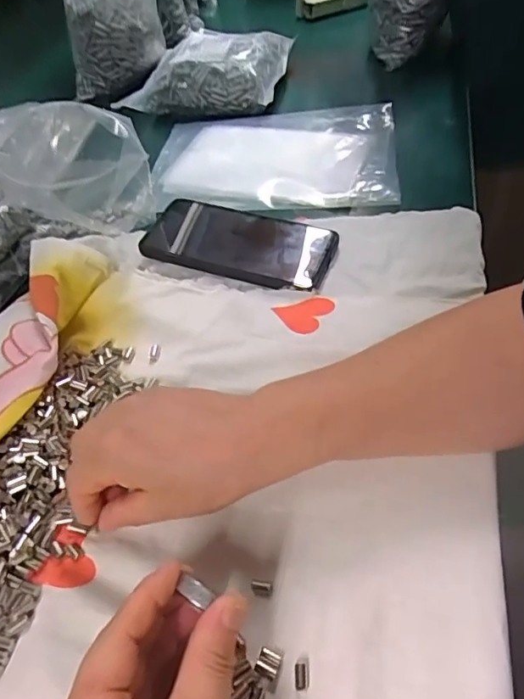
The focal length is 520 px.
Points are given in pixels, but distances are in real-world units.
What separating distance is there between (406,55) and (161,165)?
0.386 meters

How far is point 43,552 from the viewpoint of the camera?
0.951 feet

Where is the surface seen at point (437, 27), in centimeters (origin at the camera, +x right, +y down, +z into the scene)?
(22.9, -42.0, 67.8)

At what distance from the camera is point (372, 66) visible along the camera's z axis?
698 mm

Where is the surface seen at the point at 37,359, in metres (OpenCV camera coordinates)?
(-0.150, 0.007, 0.351)

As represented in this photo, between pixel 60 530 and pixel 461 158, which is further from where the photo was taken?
pixel 461 158

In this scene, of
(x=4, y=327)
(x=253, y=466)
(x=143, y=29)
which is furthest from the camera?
(x=143, y=29)

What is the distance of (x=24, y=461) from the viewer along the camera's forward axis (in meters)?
0.320

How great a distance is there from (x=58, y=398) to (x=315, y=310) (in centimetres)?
19.6

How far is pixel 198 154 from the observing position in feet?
1.899

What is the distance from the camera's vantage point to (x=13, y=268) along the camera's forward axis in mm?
458

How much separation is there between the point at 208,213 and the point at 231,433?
27.5 cm

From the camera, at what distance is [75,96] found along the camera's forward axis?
737 mm

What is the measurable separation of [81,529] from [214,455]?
10.4cm

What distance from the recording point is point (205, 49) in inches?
25.67

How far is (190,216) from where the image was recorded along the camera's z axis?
1.568 feet

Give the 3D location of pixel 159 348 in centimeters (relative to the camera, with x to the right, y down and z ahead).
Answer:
(-7.6, -0.1, 38.8)

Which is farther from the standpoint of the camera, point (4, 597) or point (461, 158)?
point (461, 158)

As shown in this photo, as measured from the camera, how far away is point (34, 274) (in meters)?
0.398

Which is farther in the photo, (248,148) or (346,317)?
(248,148)

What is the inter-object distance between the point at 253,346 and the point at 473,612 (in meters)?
0.217

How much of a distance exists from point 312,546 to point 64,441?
170mm

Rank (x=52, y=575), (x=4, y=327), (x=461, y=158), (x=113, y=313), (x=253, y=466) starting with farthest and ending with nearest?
(x=461, y=158)
(x=113, y=313)
(x=4, y=327)
(x=52, y=575)
(x=253, y=466)
